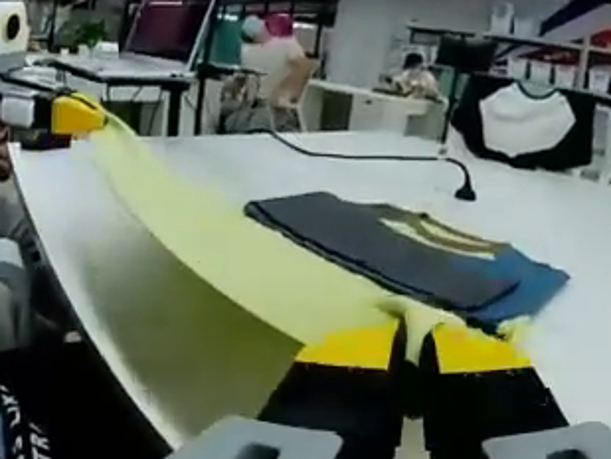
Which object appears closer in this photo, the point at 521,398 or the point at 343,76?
the point at 521,398

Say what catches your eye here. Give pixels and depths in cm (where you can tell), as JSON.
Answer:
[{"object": "black cable", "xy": [380, 157]}, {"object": "yellow garment", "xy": [214, 224]}, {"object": "folded dark blue garment", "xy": [410, 250], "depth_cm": 43.2}, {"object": "black-and-white shirt", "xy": [523, 121], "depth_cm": 113.0}]

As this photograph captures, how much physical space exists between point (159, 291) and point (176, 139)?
0.57m

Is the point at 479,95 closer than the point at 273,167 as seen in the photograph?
No

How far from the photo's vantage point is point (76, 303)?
0.27 m

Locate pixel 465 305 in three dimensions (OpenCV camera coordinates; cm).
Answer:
(12.7, 6.7, 32.4)

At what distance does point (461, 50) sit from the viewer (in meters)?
3.61

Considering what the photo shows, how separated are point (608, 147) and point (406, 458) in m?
2.38

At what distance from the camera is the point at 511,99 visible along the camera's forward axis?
46.21 inches

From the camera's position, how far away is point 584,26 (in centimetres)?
388.9

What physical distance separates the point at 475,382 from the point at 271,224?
390mm

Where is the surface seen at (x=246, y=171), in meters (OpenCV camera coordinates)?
(-0.098, -0.091, 0.674)

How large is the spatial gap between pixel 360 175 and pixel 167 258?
46.5 centimetres

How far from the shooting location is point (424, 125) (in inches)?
161.32

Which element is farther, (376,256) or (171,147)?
(171,147)

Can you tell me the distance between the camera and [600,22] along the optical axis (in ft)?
12.22

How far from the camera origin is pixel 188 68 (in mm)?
886

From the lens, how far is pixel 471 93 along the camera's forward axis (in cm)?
124.6
